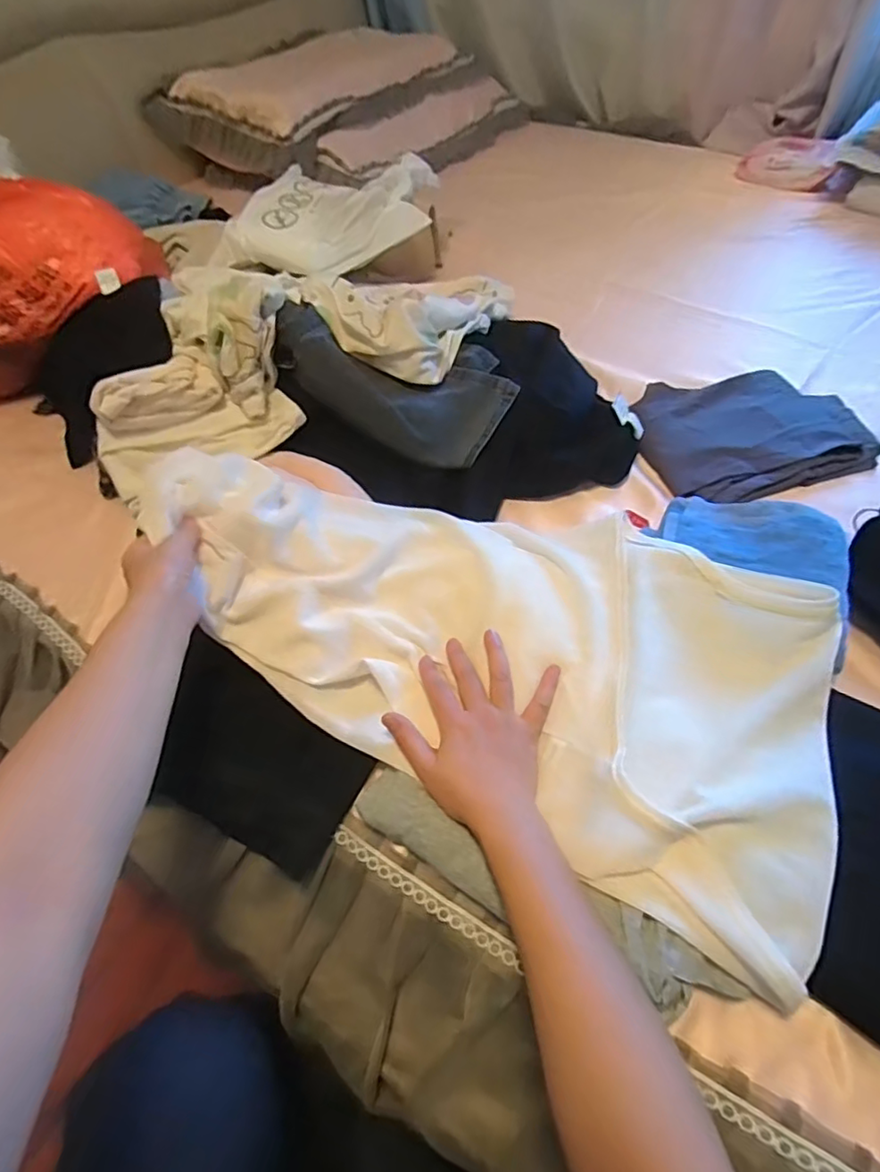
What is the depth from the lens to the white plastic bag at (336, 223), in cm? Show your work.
Edge pixels: (220, 241), (429, 219)
Physical span across the view: about 34.1 cm
Apparent span = sqrt((429 - 220)^2 + (241 - 219)^2) = 210 px
Focal length: about 590 px
Distance from the camera = focal length * physical span / apparent span = 590 * 34.1 / 210 = 95.8 cm
